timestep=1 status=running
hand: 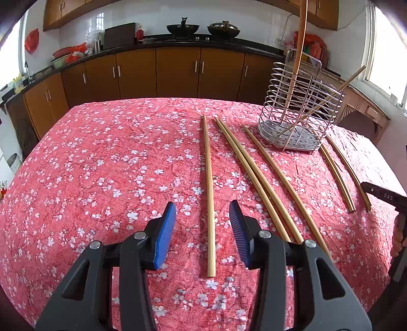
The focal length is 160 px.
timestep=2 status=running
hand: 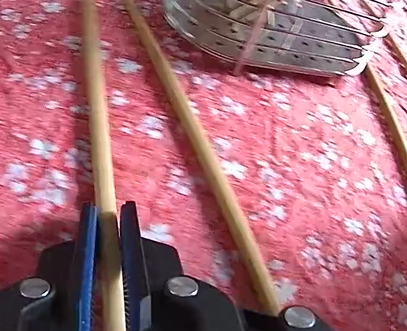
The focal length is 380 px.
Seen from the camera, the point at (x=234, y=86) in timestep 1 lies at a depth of 129.4 centimetres.
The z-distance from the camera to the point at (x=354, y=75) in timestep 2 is 23.9 centimetres.
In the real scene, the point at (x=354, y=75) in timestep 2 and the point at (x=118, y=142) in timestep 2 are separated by 17.3 centimetres, point to point.
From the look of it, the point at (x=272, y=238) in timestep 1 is 7.1 centimetres from the camera.
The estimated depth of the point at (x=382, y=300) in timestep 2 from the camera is 15.3 centimetres.
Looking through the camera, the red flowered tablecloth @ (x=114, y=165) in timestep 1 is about 19.0 centimetres away.
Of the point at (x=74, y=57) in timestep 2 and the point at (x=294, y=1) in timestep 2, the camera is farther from the point at (x=294, y=1) in timestep 2.
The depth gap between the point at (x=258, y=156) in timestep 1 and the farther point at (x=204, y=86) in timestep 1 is 106.6 centimetres.
